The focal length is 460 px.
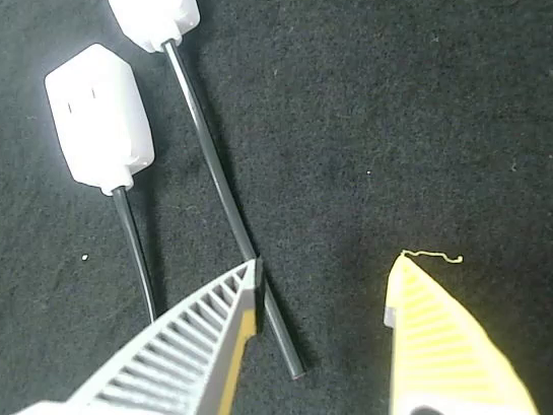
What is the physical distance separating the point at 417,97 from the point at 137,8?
110mm

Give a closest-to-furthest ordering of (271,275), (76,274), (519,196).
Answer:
(519,196)
(271,275)
(76,274)

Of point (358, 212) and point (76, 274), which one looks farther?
point (76, 274)

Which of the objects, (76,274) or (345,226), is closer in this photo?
(345,226)

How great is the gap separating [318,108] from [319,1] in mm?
43

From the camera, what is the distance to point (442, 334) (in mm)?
97

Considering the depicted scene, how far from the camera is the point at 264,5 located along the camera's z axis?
0.180m

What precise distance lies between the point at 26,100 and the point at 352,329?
177 mm

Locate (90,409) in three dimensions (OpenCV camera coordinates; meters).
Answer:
(-0.030, 0.033, 0.077)

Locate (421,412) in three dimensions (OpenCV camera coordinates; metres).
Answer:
(0.024, 0.034, 0.077)

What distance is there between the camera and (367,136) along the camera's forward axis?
15.6 cm

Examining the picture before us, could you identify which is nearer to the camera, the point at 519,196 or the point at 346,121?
the point at 519,196

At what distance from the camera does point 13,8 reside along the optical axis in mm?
230

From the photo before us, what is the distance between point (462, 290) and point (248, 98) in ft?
0.328

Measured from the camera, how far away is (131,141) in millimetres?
171

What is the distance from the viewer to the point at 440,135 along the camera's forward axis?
148mm

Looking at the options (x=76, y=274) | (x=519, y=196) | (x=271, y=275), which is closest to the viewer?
(x=519, y=196)

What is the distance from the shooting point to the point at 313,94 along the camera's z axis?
0.166 metres

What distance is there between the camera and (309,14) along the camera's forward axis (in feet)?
0.566

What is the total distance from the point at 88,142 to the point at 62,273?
0.181 feet

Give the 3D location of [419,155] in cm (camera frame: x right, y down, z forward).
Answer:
(4.6, -1.7, 14.9)

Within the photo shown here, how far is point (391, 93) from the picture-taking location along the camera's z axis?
0.156m

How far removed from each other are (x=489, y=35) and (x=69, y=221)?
17.1 cm
